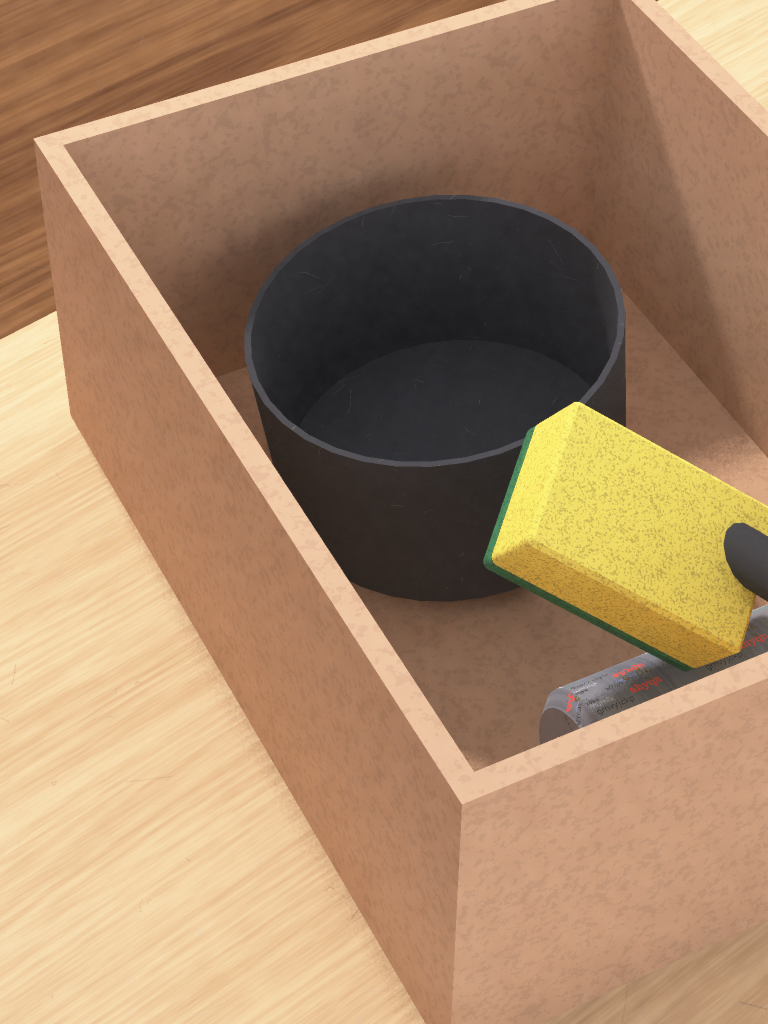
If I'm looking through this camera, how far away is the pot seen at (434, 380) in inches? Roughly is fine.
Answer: 44in.
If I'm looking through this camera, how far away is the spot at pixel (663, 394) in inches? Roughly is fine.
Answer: 45in.
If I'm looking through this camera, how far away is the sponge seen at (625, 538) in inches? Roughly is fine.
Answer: 34in.
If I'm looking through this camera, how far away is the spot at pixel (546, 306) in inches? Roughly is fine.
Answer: 43in.
